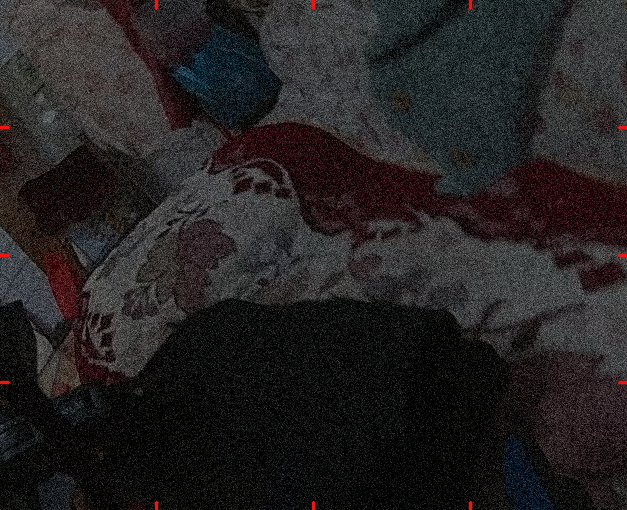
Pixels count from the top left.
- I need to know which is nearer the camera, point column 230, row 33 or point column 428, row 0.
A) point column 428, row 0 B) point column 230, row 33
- A
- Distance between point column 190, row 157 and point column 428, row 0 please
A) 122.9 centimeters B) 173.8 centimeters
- A
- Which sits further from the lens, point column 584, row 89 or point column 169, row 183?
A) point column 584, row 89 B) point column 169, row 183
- B
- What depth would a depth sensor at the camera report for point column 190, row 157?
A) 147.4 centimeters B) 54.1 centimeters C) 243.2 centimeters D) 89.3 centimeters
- A
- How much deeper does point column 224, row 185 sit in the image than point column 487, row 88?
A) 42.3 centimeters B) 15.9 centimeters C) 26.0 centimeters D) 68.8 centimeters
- C
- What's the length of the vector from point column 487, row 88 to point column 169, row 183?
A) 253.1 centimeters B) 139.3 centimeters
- B
